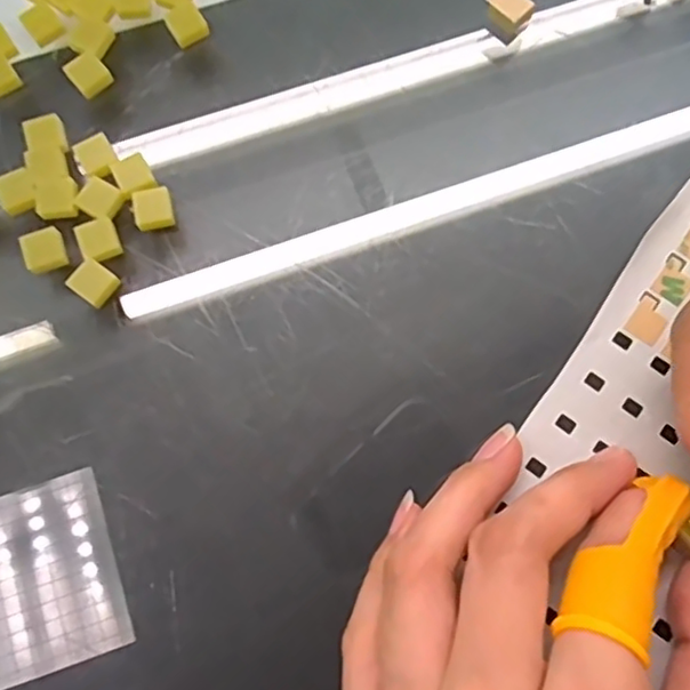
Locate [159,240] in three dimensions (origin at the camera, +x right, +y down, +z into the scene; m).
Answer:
(-0.259, -0.146, 0.966)

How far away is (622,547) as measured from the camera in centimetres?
15.2

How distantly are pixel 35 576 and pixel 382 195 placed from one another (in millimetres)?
1906

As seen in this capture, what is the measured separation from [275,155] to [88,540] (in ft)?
5.902

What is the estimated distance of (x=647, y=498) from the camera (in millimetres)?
165

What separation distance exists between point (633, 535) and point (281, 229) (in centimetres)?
92.9

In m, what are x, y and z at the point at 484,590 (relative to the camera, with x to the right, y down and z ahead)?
(0.030, 0.052, 0.147)

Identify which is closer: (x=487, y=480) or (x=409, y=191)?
(x=487, y=480)

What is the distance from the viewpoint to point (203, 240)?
1.019 metres

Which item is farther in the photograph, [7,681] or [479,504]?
[7,681]

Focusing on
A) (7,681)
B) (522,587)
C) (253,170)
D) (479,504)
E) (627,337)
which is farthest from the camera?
(7,681)

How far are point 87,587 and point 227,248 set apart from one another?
1.723m

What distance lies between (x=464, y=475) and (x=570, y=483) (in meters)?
0.025

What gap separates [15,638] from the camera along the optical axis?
2218mm

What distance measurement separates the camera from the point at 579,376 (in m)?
0.191

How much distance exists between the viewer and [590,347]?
0.192 metres

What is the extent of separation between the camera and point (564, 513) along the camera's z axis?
0.521 feet

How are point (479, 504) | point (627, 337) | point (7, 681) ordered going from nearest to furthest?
point (479, 504) → point (627, 337) → point (7, 681)

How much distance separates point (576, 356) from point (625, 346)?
1.4 cm

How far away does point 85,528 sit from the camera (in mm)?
2361

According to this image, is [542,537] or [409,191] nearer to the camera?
[542,537]

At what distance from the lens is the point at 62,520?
235.1 cm

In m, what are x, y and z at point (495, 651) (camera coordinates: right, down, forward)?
(0.031, 0.062, 0.141)
